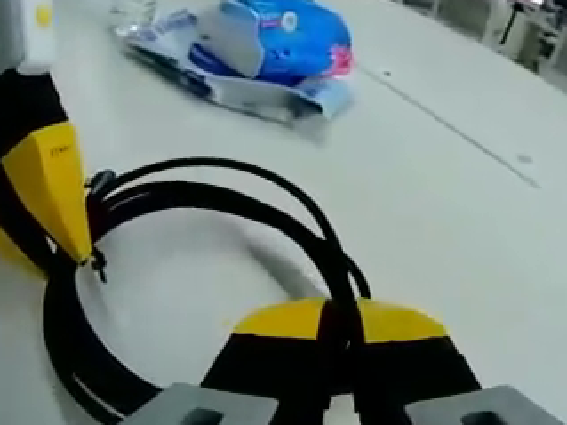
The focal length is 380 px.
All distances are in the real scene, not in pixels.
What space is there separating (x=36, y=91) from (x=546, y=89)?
2.859 feet

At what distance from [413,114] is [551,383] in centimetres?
29.5

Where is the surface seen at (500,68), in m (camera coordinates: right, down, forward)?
(0.452, -0.287, 0.655)

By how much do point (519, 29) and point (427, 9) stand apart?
2.983ft

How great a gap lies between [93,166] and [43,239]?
0.095 metres

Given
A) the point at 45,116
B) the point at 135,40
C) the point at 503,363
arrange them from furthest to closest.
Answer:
1. the point at 135,40
2. the point at 503,363
3. the point at 45,116

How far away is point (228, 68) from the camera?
306 mm

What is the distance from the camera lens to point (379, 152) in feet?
0.978

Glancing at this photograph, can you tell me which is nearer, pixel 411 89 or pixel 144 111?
pixel 144 111

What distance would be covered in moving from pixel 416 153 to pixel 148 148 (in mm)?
218

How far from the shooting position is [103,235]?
6.49 inches

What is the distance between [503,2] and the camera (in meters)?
1.869

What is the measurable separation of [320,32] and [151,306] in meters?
0.286

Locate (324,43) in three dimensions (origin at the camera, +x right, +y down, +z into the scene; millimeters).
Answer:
(37, -159, 332)

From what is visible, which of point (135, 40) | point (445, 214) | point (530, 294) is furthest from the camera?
point (135, 40)

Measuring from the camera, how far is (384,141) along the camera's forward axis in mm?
312

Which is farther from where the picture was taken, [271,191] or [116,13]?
[116,13]

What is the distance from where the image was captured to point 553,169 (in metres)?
0.349

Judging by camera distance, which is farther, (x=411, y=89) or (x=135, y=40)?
(x=411, y=89)

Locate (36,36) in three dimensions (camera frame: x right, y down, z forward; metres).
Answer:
(-0.085, -0.051, 0.096)

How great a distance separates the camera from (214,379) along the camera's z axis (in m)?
0.074

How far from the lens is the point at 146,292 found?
166 mm

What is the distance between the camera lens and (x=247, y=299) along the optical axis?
0.581ft
